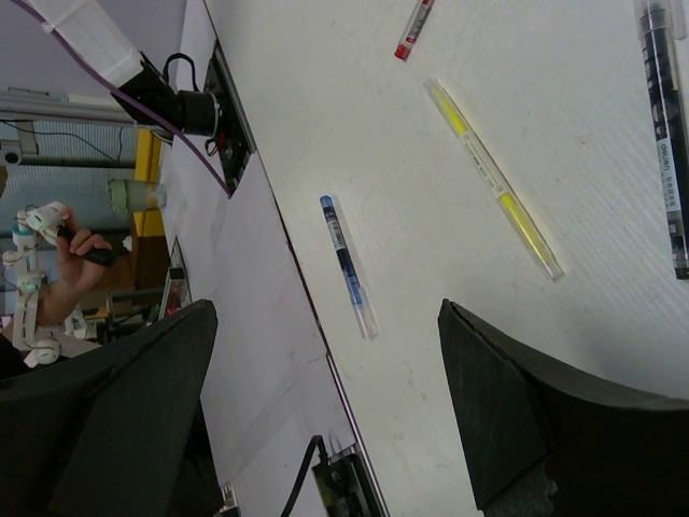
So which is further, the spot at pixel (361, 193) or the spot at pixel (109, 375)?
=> The spot at pixel (361, 193)
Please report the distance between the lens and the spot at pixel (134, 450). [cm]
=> 9.4 cm
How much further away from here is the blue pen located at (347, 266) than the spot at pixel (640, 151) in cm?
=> 19.8 cm
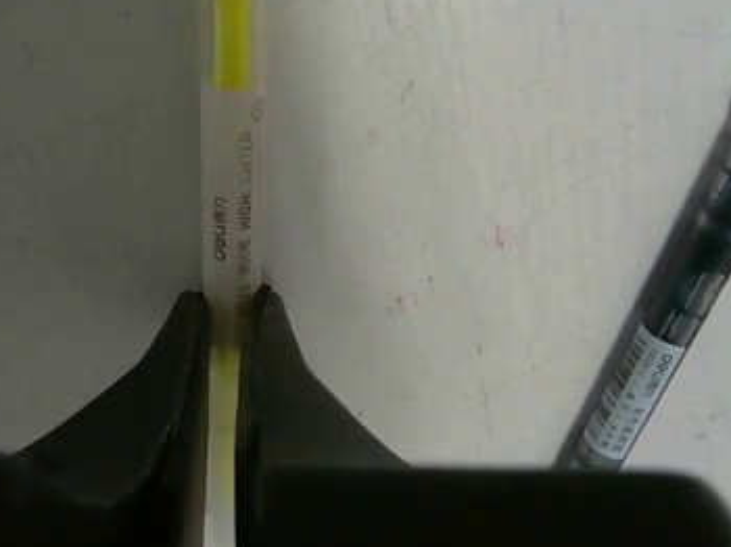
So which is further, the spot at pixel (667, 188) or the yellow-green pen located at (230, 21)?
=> The spot at pixel (667, 188)
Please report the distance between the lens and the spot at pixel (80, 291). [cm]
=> 14.0 cm
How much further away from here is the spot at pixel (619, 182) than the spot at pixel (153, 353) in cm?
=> 3.9 cm
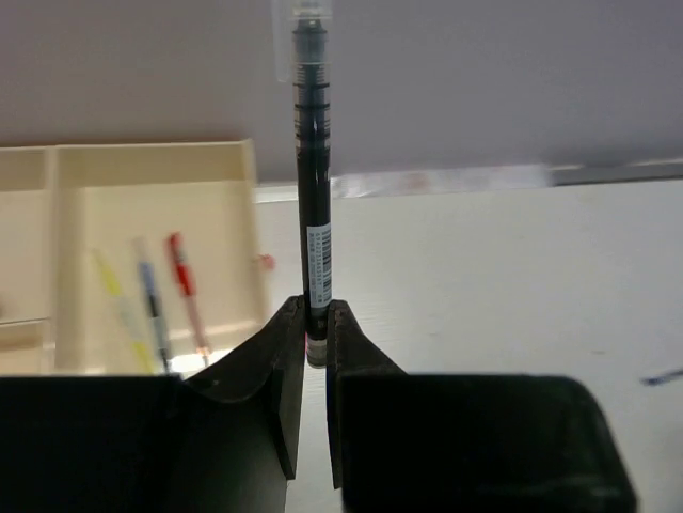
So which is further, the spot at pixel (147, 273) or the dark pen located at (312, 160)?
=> The spot at pixel (147, 273)
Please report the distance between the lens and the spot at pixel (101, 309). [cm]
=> 38.5 cm
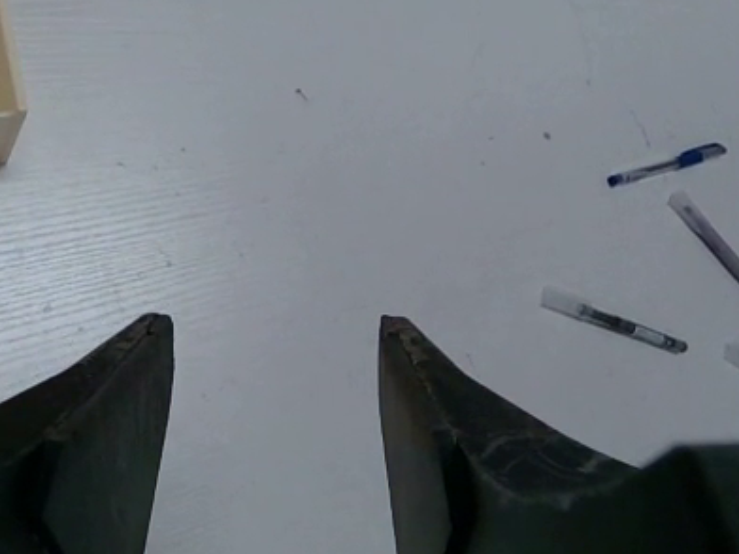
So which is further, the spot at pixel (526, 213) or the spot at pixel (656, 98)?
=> The spot at pixel (656, 98)
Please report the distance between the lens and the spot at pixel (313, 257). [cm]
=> 44.1 cm
